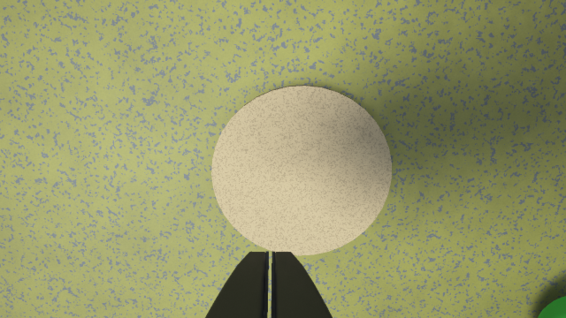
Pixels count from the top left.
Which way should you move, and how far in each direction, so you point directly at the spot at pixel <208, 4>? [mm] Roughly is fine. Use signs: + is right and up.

(-29, 63)

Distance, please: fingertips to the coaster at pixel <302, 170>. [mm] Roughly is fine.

80

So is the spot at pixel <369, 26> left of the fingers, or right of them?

right

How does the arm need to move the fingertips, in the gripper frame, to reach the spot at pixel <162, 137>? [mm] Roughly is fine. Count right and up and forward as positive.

(-58, 0, 87)

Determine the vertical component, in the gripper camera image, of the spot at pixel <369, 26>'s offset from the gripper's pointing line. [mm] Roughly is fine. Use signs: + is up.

54

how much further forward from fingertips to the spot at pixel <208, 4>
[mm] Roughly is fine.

101

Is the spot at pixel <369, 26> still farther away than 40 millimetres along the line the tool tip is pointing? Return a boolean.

true

